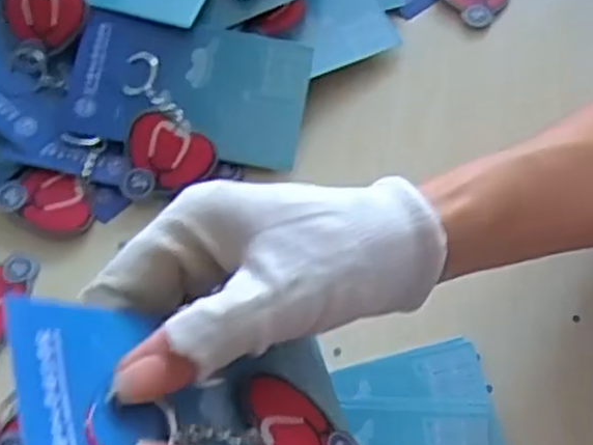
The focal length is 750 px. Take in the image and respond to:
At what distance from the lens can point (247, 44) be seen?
46.1cm

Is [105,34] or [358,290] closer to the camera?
[358,290]

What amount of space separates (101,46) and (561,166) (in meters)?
0.285

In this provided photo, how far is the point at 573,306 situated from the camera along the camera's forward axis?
38.7cm

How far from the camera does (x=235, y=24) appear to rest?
463 millimetres

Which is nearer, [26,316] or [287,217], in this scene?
[26,316]

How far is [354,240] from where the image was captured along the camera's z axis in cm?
25.2

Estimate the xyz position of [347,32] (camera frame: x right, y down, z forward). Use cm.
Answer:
(3.3, -11.9, 47.5)

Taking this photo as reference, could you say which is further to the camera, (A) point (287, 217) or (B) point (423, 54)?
(B) point (423, 54)

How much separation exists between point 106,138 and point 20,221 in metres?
0.067

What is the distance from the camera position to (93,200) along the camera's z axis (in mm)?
443

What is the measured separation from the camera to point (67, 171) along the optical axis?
448 mm

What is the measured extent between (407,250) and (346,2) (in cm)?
28.1

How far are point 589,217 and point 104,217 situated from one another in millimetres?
267

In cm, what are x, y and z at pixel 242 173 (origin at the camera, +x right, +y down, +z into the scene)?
(-3.1, -2.9, 44.8)

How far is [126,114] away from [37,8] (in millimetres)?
86

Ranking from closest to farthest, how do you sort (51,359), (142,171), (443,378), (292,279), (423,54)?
(51,359)
(292,279)
(443,378)
(142,171)
(423,54)

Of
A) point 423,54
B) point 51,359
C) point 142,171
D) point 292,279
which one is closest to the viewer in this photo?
point 51,359

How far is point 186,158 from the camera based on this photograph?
44.0 centimetres

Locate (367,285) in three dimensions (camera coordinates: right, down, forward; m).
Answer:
(0.024, 0.022, 0.253)

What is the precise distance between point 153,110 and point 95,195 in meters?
0.059

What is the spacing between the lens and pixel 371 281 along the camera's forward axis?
0.253 m

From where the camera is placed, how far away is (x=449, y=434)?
353 mm
